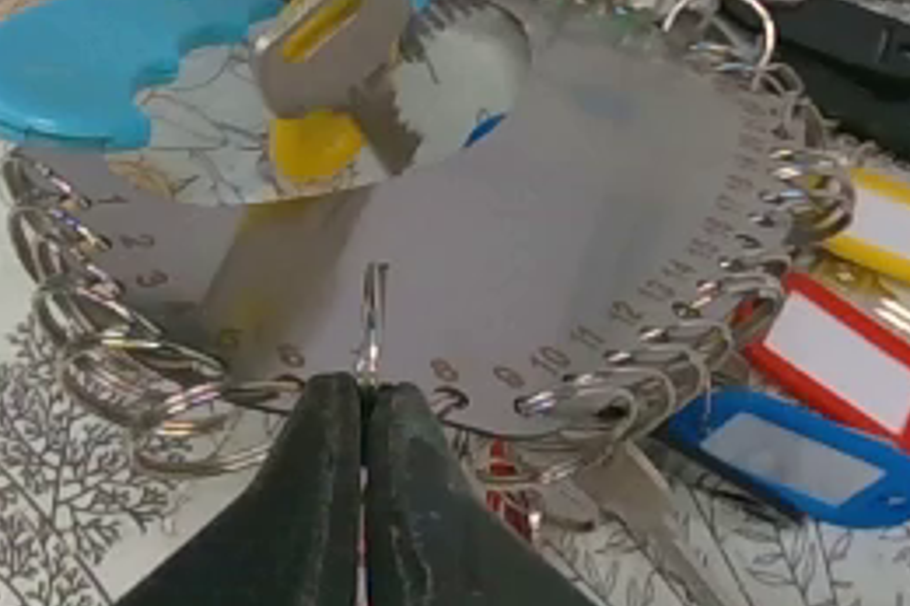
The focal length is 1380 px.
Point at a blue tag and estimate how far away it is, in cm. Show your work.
Location: (792, 457)
Opposite edges: (783, 502), (818, 414)
Size in pixels = √((818 - 783)² + (502 - 414)²) = 95 px
Actual size ≈ 1.7 cm
Depth = focal length · actual size / size in pixels = 1380 · 1.7 / 95 = 24.7 cm
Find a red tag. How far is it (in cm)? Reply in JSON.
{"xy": [824, 352], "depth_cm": 25.2}
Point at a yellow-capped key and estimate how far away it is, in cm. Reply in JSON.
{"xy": [908, 232], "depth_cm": 26.8}
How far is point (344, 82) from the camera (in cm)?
18.8
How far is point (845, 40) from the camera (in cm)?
28.9
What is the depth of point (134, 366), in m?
0.162
